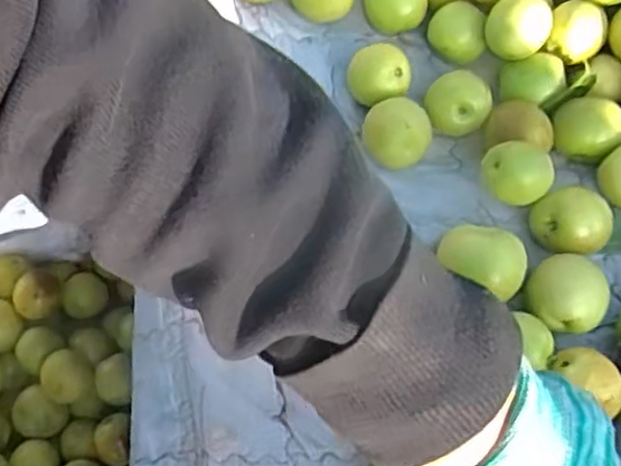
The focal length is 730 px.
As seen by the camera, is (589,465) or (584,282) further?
(584,282)

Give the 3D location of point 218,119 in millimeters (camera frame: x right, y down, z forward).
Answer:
(-26, -32, 206)

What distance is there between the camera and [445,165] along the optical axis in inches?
16.82

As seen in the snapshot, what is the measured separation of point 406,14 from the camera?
439 millimetres

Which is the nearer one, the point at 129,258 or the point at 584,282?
the point at 129,258

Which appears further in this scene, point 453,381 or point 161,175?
point 453,381

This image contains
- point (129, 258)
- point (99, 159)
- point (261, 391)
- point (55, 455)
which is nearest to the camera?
point (99, 159)

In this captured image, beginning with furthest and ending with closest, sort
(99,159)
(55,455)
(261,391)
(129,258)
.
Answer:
1. (55,455)
2. (261,391)
3. (129,258)
4. (99,159)

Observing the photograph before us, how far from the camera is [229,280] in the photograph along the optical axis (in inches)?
8.53

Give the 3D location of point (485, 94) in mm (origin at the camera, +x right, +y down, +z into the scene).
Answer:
(96, -76, 409)

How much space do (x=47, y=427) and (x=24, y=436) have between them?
0.057ft

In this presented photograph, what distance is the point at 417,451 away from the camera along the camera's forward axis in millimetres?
235

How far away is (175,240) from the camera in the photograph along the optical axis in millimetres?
213

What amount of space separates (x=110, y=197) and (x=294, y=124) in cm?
5.9

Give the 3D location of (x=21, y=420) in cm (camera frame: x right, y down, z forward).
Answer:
(-20.3, 13.2, 50.7)

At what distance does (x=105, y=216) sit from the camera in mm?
210

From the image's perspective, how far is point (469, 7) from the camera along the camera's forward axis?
0.431 metres

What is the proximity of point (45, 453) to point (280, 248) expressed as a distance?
0.369 m

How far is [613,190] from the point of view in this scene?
40.7 centimetres

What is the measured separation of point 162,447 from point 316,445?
3.09 inches

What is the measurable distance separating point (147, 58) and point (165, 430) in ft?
0.745

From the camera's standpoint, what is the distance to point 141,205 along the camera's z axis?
0.208 metres

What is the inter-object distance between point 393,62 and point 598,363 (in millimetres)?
190
